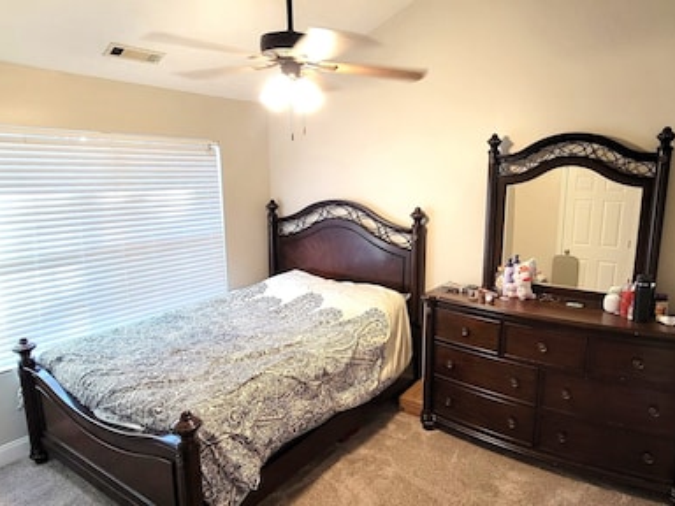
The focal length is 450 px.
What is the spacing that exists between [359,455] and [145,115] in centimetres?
265

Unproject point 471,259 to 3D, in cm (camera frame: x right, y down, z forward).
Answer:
(94, 4, 304)

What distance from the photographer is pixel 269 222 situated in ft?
13.3

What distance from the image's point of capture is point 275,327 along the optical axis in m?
2.87

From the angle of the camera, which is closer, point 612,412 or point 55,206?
point 612,412

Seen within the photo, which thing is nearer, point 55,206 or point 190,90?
point 55,206

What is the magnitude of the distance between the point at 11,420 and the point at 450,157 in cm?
316

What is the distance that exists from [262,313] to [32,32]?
1989 millimetres

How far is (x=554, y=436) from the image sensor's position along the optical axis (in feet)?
7.89

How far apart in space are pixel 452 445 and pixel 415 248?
1318 millimetres

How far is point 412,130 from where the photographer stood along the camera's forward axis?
318cm

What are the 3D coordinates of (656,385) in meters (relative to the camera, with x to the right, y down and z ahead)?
(1.59, 0.66, 2.09)

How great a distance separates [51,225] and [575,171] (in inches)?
124

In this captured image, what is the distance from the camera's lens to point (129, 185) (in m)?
3.24

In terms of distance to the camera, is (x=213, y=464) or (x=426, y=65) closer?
(x=213, y=464)

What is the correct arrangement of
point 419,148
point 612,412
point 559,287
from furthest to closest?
point 419,148, point 559,287, point 612,412

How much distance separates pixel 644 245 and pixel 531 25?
146 cm

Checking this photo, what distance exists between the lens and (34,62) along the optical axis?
2667 millimetres

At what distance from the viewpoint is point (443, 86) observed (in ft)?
9.83

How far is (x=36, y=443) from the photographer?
107 inches

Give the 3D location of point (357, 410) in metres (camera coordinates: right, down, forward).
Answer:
(0.14, 0.98, 2.79)

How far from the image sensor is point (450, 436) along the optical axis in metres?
2.82

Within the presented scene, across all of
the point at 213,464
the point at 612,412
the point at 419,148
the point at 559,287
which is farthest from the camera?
the point at 419,148
